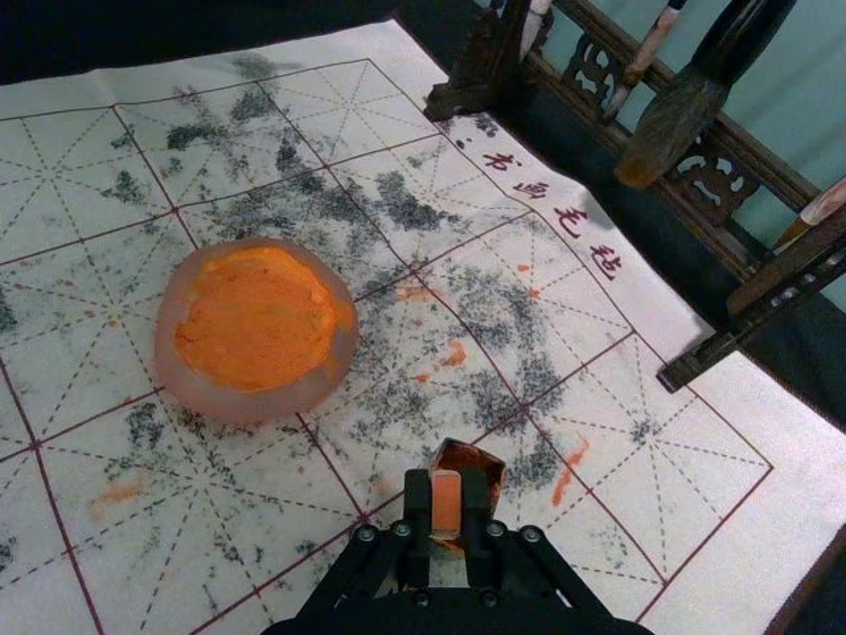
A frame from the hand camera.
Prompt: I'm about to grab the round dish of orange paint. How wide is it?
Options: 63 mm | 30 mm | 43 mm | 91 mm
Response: 91 mm

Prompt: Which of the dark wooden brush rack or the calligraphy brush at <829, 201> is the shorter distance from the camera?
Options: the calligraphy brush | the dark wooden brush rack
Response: the calligraphy brush

